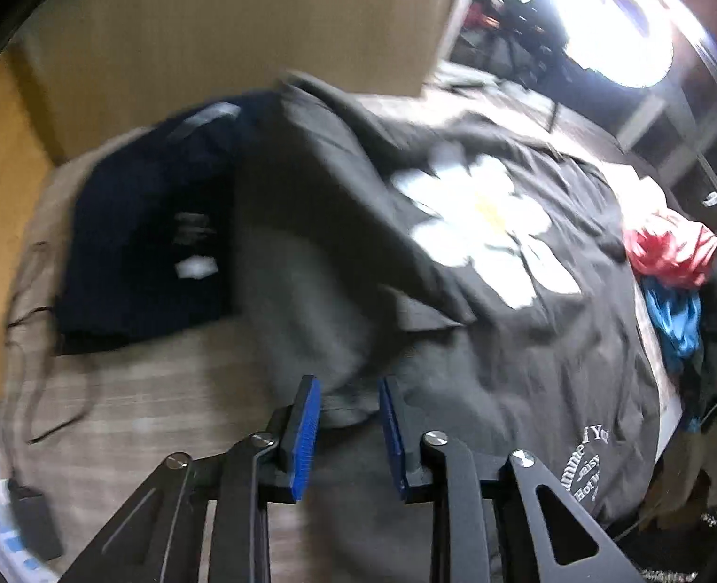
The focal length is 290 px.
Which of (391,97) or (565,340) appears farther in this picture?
(391,97)

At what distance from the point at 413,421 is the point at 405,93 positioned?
413mm

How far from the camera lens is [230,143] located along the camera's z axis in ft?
0.66

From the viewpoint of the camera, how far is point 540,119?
17.38 inches

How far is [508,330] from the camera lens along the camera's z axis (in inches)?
8.25

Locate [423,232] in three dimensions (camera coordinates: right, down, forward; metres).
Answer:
(0.054, -0.050, 0.234)

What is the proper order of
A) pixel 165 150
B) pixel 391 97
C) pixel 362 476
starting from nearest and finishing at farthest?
pixel 362 476 < pixel 165 150 < pixel 391 97

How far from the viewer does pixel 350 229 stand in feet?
0.56

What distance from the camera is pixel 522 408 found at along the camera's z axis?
184 mm

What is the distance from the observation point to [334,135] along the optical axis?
0.560 ft

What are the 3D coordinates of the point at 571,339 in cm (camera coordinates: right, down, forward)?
(20.5, 4.3, 22.0)

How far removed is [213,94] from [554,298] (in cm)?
44.6

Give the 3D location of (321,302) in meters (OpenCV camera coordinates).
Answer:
(-0.022, 0.006, 0.168)

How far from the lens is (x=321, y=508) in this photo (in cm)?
13.8

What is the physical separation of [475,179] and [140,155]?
347mm

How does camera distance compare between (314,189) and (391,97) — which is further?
(391,97)

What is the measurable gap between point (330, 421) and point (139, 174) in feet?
0.84

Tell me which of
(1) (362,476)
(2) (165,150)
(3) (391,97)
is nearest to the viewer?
(1) (362,476)

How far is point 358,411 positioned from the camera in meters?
0.15

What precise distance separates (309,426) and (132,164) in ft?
0.92

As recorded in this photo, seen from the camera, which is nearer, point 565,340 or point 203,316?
point 203,316

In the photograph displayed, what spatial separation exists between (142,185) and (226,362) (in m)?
0.17

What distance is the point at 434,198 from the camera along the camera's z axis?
255 millimetres
